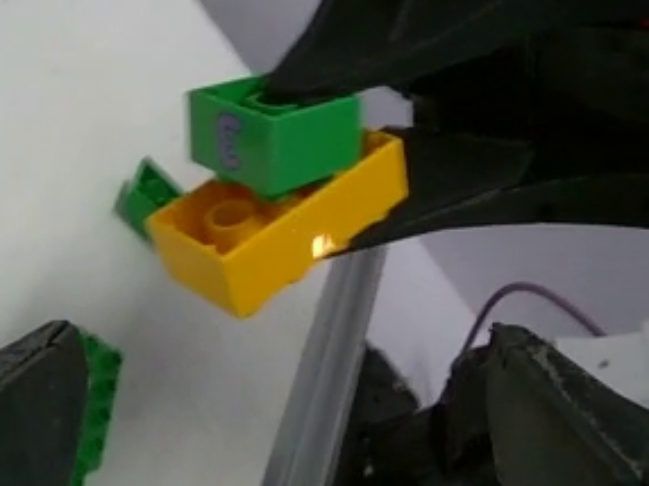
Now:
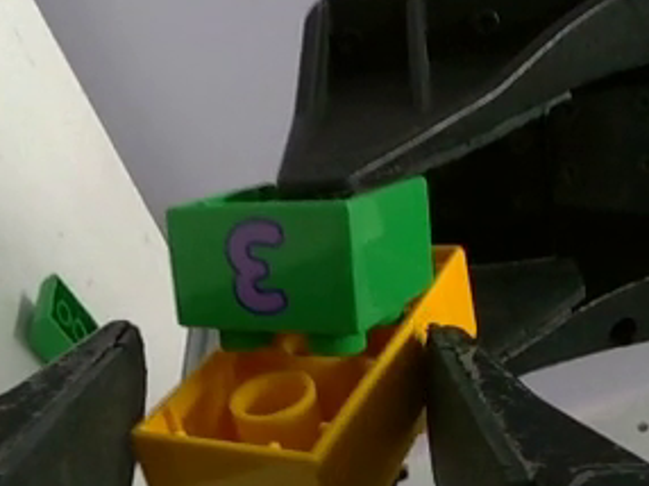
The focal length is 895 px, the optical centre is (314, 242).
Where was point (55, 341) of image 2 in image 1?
[149, 215]
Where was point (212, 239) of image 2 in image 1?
moved
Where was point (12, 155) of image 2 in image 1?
[121, 67]
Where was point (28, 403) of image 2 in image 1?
on the gripper
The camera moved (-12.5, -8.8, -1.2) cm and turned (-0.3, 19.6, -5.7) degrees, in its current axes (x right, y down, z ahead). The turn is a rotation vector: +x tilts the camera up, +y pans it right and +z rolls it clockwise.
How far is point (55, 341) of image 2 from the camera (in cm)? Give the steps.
In image 1: (149, 215)
Lens distortion: small
Without the rotation = (149, 215) rotated by (0.3, -19.6, 5.7) degrees = (-199, 171)
Parallax in x = -199 - 55 = -254 px
Pixels from centre = -199 - 314 = -513 px
Depth = (focal length * move right - pixels from centre * move ahead) / parallax = (895 * (-12.5) - (-513) * (-1.2)) / (-254) = (-11187.5 - 615.6) / (-254) = -11803.1 / (-254) = 46.5 cm
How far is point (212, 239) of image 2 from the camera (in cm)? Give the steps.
In image 1: it moved, so can't triangulate
Depth by eye ≈ 13.6 cm
